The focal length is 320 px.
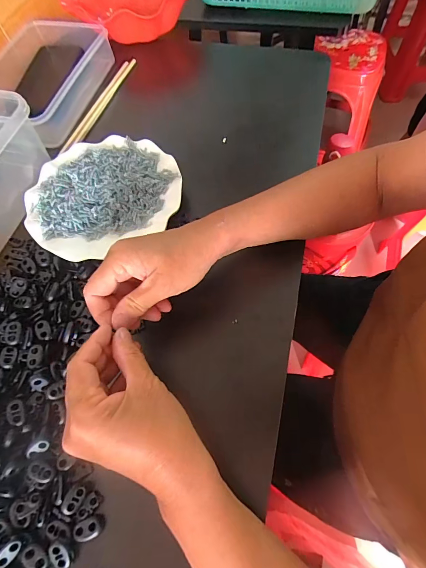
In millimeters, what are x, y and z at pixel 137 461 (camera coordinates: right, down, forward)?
(-51, 121, 228)

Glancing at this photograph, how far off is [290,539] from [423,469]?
57.5 cm

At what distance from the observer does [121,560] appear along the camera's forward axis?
267mm

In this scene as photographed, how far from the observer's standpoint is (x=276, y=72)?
53.8 centimetres

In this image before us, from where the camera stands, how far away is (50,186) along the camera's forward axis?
41.3 centimetres

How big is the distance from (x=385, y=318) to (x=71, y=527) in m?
0.351

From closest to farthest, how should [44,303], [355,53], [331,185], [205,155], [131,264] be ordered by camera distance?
[131,264], [331,185], [44,303], [205,155], [355,53]

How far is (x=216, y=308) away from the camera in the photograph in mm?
398

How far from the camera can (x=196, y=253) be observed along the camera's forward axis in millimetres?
277

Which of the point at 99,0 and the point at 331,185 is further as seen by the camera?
the point at 99,0

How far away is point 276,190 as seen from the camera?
0.318 m

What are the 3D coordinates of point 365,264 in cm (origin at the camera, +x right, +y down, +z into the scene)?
(54.4, -6.8, 110.8)

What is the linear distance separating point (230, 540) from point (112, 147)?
43.4 centimetres

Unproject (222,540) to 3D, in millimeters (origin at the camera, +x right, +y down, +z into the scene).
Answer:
(6, 161, 206)

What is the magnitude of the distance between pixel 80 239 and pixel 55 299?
0.078 meters

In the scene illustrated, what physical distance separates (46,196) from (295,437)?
1.570ft

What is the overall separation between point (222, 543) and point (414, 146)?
36.9cm

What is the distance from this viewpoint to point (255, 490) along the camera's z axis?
325 mm

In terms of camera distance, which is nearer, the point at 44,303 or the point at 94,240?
the point at 44,303

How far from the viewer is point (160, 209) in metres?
0.386

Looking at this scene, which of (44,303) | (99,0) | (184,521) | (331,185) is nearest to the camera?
(184,521)

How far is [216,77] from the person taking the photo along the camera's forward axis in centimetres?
58.3

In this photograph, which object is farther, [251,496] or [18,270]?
[18,270]
